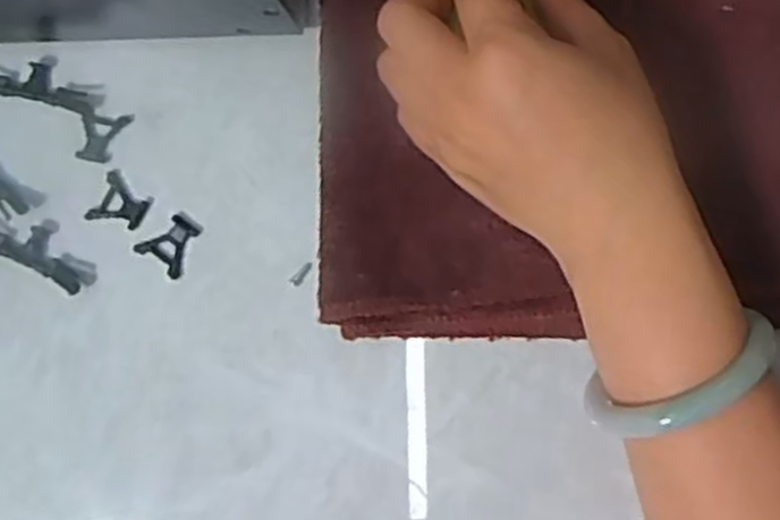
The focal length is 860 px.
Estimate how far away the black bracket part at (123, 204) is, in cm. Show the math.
Edges: (118, 170), (90, 221)
Real size ≈ 2.3 cm
Apparent size = sqrt((118 - 90)^2 + (221 - 170)^2) = 58 px
Distance from the camera = focal length * real size / apparent size = 860 * 2.3 / 58 = 34.1 cm
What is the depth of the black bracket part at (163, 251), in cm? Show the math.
Edges: (201, 226), (165, 274)
Real size ≈ 2.3 cm
Apparent size = sqrt((201 - 165)^2 + (274 - 226)^2) = 60 px
Distance from the camera = focal length * real size / apparent size = 860 * 2.3 / 60 = 33.0 cm
